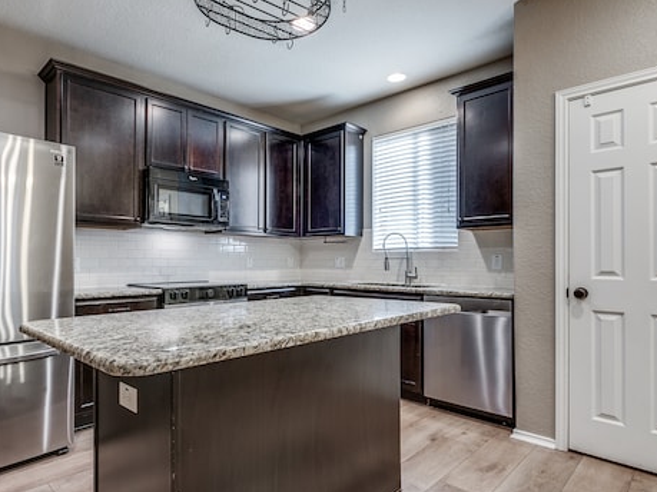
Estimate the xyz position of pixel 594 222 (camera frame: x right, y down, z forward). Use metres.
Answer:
(1.54, -0.14, 2.69)

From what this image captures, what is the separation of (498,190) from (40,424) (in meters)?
3.40

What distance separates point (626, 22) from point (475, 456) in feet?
8.59

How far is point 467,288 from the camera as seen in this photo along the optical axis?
3.81 metres

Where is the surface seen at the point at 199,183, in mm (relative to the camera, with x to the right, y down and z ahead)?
(-1151, -552, 3761)

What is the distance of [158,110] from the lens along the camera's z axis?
3.53 meters

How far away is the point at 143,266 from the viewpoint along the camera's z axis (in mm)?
3778

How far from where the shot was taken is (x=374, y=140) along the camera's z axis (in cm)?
468

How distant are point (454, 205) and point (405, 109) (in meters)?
1.13

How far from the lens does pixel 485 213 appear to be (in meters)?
3.39

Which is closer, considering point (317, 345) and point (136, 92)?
point (317, 345)

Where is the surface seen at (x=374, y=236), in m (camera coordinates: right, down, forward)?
(0.47, -0.10, 4.66)

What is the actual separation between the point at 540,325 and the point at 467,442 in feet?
2.89

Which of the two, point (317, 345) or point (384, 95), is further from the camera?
point (384, 95)

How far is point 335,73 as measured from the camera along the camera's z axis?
12.9 ft

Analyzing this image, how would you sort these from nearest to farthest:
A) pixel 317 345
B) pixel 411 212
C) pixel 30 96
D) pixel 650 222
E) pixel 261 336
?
pixel 261 336 → pixel 317 345 → pixel 650 222 → pixel 30 96 → pixel 411 212

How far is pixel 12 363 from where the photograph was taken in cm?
227

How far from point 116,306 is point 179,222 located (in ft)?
3.10

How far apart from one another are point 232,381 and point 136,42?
2.98 m

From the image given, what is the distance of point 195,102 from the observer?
411cm

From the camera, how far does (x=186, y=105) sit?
3.74m

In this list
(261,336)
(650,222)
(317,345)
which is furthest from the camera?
(650,222)

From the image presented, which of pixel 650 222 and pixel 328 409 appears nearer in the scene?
pixel 328 409
